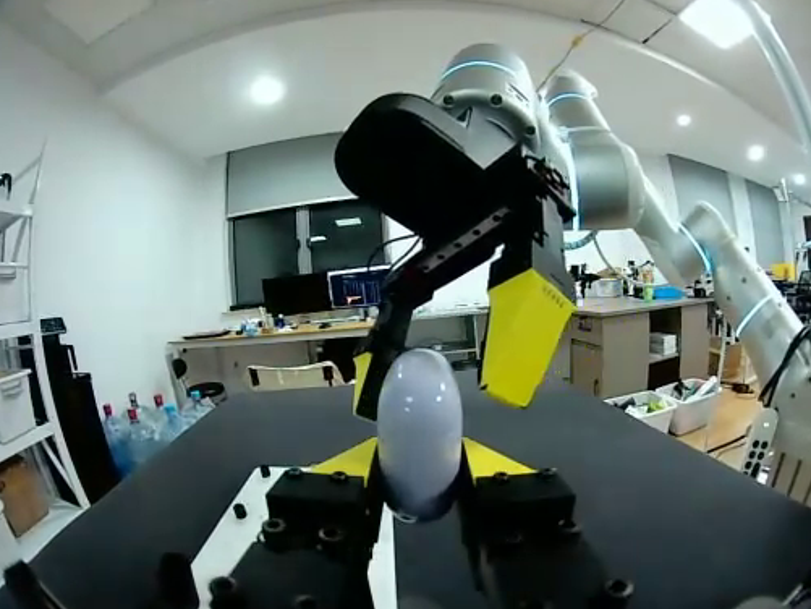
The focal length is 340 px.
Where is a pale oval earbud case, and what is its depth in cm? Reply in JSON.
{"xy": [420, 402], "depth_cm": 9.4}
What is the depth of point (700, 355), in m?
1.694
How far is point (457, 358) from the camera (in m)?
2.577
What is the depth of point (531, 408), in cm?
48.1
